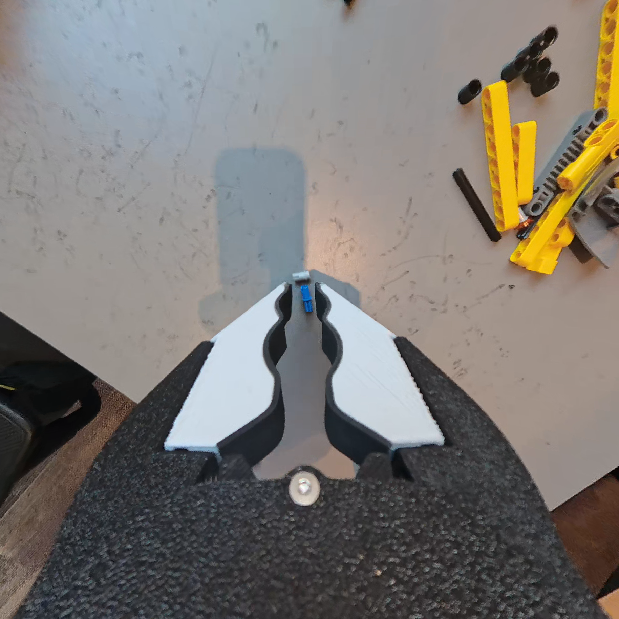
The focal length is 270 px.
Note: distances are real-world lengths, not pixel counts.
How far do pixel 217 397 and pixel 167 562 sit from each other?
1.40 inches

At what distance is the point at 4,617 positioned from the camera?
115.8cm

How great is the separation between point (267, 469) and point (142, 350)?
122mm

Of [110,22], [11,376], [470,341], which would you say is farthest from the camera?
[11,376]

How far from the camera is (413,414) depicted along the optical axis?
70 mm

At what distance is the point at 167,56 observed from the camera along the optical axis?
0.430ft

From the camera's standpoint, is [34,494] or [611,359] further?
[34,494]

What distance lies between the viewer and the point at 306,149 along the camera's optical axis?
145 mm

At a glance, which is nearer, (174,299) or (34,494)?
(174,299)

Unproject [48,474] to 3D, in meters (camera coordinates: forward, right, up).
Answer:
(1.016, -0.995, -0.631)

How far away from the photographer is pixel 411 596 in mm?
39

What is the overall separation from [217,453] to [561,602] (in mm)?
64

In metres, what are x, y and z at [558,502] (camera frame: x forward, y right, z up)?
(0.220, 0.201, -0.156)

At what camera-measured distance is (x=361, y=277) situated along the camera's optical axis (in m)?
0.17

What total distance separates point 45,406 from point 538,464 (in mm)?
510

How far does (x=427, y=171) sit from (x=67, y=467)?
4.831 feet

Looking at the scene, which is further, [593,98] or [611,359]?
[611,359]

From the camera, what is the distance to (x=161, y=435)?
2.50 inches

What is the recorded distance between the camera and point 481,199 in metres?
0.16

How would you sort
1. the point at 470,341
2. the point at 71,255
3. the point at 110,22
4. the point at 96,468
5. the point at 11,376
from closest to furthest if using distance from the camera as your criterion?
the point at 96,468 < the point at 110,22 < the point at 71,255 < the point at 470,341 < the point at 11,376

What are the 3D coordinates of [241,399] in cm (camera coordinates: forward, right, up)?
(7.3, -1.9, -2.4)

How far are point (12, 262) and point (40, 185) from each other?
48mm

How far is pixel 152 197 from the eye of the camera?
0.483 feet
